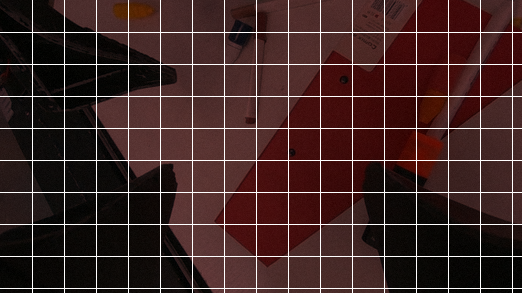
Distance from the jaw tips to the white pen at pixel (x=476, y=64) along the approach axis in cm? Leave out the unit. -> 12
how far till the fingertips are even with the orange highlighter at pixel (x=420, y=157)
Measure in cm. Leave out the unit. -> 7
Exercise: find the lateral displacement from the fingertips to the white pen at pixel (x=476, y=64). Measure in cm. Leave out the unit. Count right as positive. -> +17
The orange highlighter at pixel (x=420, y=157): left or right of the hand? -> right
